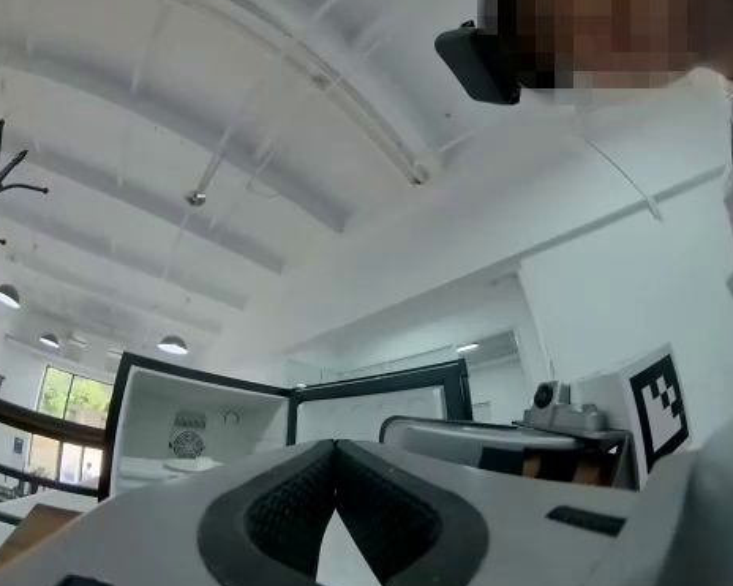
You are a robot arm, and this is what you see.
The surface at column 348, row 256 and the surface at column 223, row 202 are 7.5 ft apart.
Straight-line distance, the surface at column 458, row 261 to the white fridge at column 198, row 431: 10.3 ft.
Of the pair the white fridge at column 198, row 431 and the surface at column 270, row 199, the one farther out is the surface at column 270, row 199.
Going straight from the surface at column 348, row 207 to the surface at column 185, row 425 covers 12.5 ft.
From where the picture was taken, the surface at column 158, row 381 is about 1.5 ft away.
